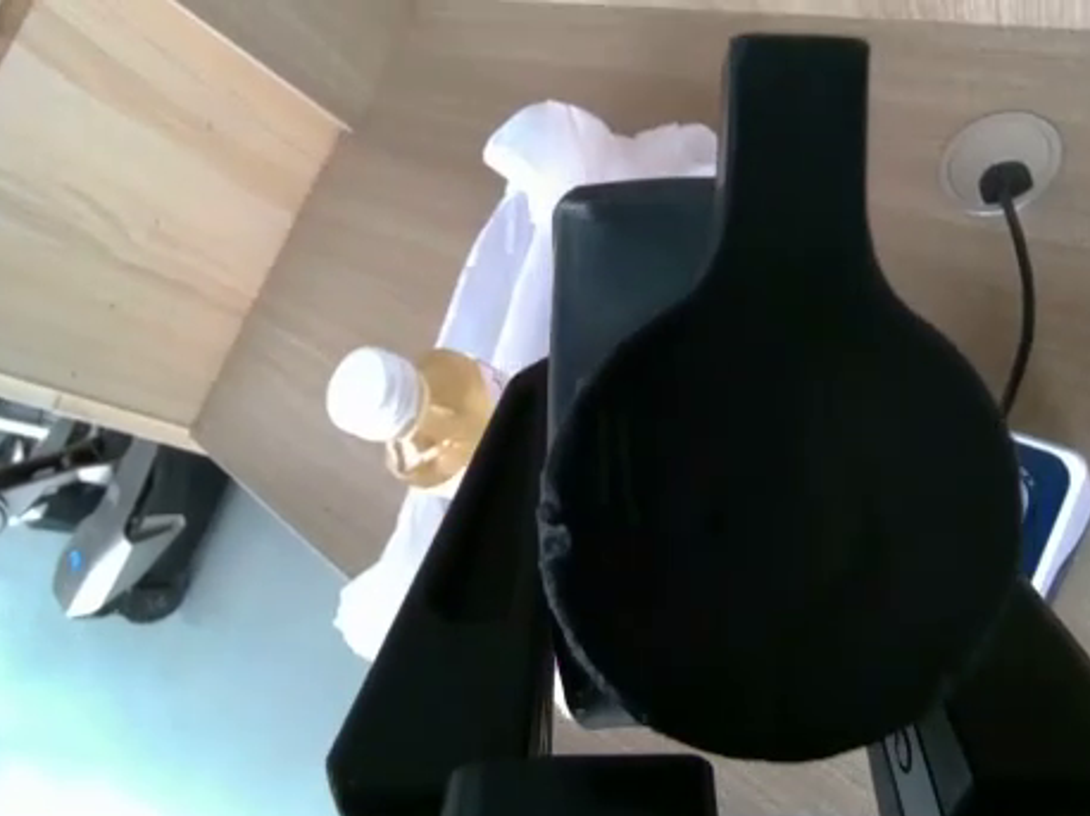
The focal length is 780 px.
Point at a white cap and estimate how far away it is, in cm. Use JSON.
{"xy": [372, 384], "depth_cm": 33.9}
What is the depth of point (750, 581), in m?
0.063
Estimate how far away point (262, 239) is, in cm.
70.8
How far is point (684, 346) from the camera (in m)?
0.065
